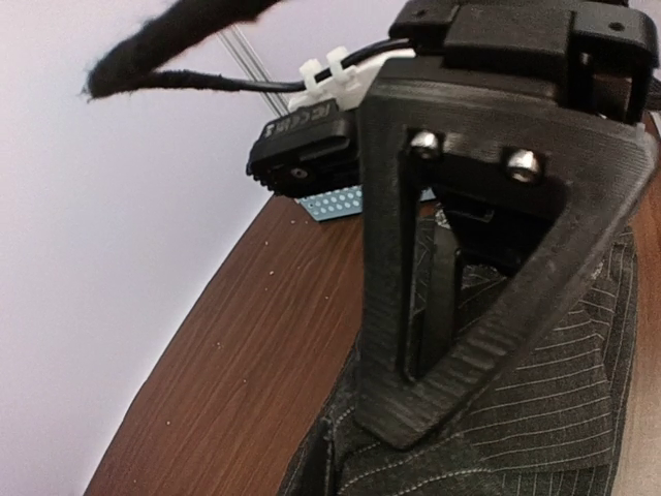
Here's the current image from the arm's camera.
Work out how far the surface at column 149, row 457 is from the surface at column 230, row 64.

Around 761 millimeters.

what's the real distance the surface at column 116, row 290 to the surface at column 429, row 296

Straight line: 576 millimeters.

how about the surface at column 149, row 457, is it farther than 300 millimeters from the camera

Yes

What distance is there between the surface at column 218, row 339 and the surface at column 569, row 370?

I'd say 454 millimeters.

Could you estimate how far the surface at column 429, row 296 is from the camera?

120 millimeters, roughly.

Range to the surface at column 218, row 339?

492 millimeters from the camera.

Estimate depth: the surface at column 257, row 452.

About 328 millimeters from the camera.

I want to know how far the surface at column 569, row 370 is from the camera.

The depth is 194 millimeters.

